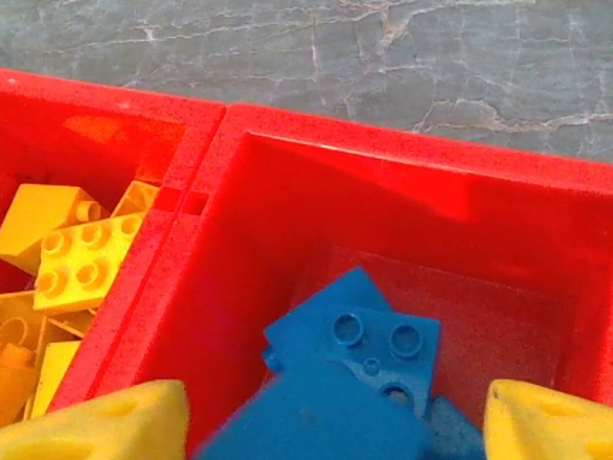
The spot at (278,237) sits 19 cm from the camera.
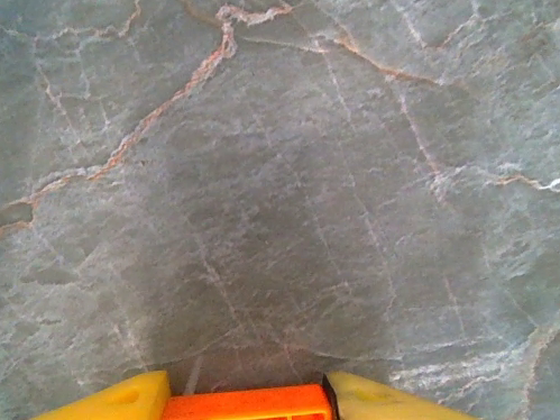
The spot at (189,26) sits 9 cm from the camera.
